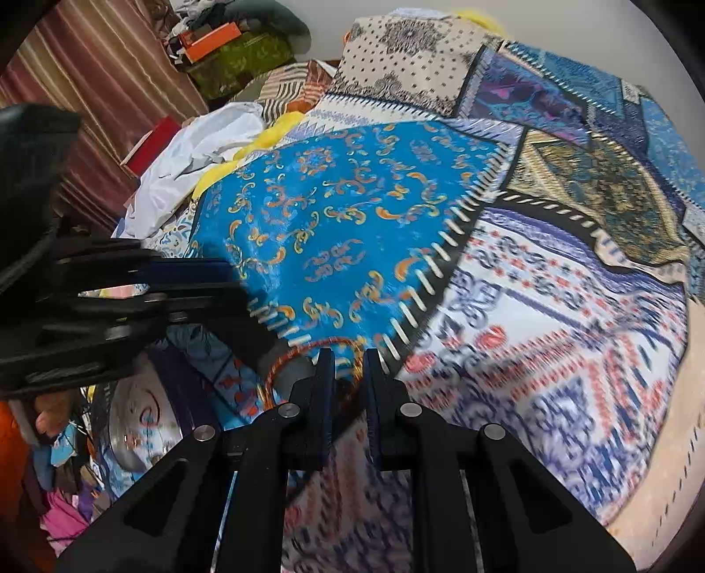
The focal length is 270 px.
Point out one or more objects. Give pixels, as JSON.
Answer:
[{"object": "red-orange cord bracelet", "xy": [304, 351]}]

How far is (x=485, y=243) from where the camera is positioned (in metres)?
0.139

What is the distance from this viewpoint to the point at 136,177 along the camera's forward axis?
2.619 feet

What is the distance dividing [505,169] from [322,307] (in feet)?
0.630

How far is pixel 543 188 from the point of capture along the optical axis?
168 mm

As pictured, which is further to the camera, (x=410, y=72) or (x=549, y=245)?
(x=410, y=72)

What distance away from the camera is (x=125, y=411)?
14.4cm

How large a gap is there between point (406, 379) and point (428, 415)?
0.062m

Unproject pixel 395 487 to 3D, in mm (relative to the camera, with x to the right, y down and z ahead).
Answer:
(21, 80, 89)

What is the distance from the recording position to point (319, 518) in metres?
0.091

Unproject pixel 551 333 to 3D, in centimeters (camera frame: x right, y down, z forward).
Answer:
(10.5, 2.1, 10.7)

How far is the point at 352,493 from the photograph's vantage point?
9.4 cm

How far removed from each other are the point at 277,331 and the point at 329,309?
0.038 metres

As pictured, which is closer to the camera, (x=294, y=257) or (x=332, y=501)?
(x=332, y=501)

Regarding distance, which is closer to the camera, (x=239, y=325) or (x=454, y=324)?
(x=454, y=324)

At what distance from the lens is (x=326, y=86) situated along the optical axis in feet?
2.175

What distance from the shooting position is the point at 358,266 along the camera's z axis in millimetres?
161

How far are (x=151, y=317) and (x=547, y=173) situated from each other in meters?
0.294
